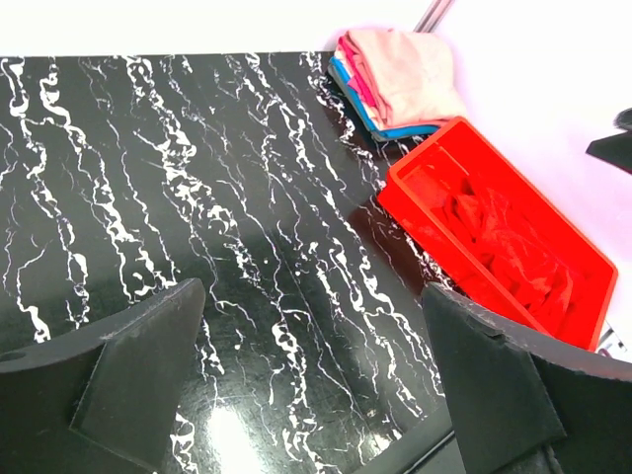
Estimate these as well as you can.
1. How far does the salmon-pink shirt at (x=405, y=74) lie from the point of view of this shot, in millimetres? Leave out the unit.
738
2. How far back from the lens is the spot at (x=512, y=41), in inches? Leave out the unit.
30.4
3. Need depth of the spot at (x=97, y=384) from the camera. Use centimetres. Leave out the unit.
7.9
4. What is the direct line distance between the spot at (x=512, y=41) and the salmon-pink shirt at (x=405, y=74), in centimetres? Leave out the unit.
24.3
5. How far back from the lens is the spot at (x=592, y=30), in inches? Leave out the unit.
26.2
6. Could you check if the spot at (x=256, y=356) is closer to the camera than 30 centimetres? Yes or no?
No.
